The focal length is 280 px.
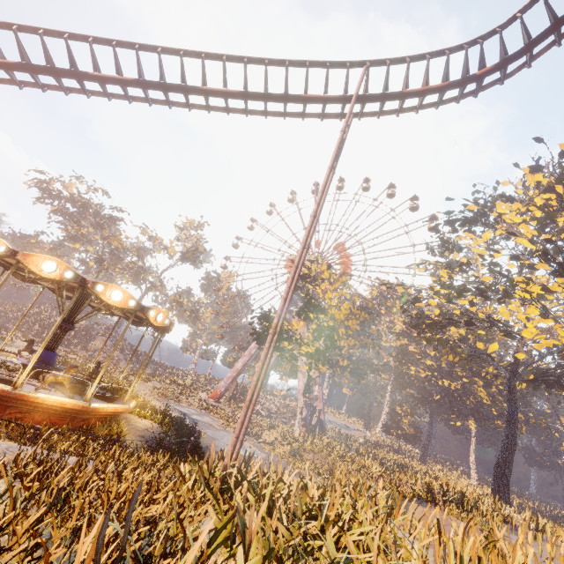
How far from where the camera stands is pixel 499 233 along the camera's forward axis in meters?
26.6

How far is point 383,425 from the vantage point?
165ft

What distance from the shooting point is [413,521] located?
14273 mm

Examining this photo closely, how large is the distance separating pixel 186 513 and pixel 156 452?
20.3 ft

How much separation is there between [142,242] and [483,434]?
8808cm

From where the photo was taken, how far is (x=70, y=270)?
9023 millimetres

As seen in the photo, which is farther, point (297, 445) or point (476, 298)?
point (297, 445)

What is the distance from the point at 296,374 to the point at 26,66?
57.8 meters

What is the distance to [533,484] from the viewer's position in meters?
66.2

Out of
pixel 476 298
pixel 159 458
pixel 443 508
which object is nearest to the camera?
pixel 159 458

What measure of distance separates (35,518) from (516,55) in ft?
63.7

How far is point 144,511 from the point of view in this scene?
4.15 meters

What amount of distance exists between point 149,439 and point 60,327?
5.83m

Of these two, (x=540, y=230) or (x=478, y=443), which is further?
(x=478, y=443)

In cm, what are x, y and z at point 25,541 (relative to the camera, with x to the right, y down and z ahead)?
(-282, 286, 311)

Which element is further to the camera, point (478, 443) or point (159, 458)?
point (478, 443)

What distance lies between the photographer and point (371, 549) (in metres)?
4.61

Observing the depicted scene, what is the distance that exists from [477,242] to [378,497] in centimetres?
2928

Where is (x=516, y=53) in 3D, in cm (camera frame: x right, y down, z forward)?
(985, -959, 1183)

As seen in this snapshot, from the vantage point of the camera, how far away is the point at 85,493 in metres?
4.21

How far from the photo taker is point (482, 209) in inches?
1088

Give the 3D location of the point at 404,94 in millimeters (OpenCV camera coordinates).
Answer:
(5422, -8259, 12438)

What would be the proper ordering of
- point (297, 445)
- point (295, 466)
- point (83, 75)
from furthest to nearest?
1. point (297, 445)
2. point (295, 466)
3. point (83, 75)
